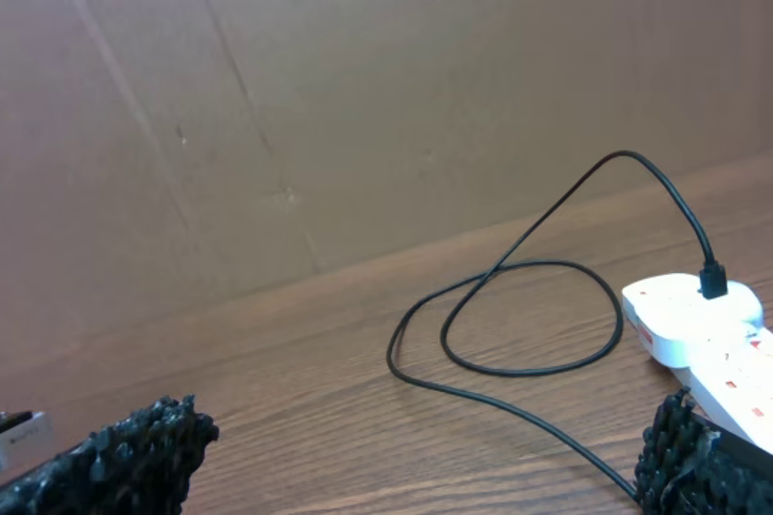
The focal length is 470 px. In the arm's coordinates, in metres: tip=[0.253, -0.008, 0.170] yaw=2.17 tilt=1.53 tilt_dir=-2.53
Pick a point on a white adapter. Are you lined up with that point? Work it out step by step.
White adapter: at (766, 395)
Spot straight below the gripper: below the picture
Gap right in the picture ~ 0.150 m
Gap up in the picture ~ 0.124 m
Picture right, in the arm's axes = (cos(yaw), sin(yaw)) = (cos(2.17), sin(2.17)) = (-0.564, 0.826)
Picture up, in the arm's axes = (-sin(yaw), cos(yaw)) = (-0.826, -0.564)
Move = gap right * picture right + gap up * picture up = 0.150 * (-0.564, 0.826) + 0.124 * (-0.826, -0.564) = (-0.187, 0.054) m
Goal = tip + move = (0.253, -0.008) + (-0.187, 0.054) = (0.066, 0.046) m
Distance to move = sqrt((-0.187)**2 + 0.054**2) = 0.195 m
Lined up (within 0.02 m)? 0.195 >= 0.02, so no
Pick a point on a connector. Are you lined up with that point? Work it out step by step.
Connector: at (712, 273)
Spot straight below the gripper: below the picture
Gap right in the picture ~ 0.155 m
Gap up in the picture ~ 0.187 m
Picture right, in the arm's axes = (cos(yaw), sin(yaw)) = (cos(2.17), sin(2.17)) = (-0.564, 0.826)
Picture up, in the arm's axes = (-sin(yaw), cos(yaw)) = (-0.826, -0.564)
Move = gap right * picture right + gap up * picture up = 0.155 * (-0.564, 0.826) + 0.187 * (-0.826, -0.564) = (-0.242, 0.023) m
Goal = tip + move = (0.253, -0.008) + (-0.242, 0.023) = (0.011, 0.015) m
Distance to move = sqrt((-0.242)**2 + 0.023**2) = 0.243 m
Lined up (within 0.02 m)? 0.243 >= 0.02, so no
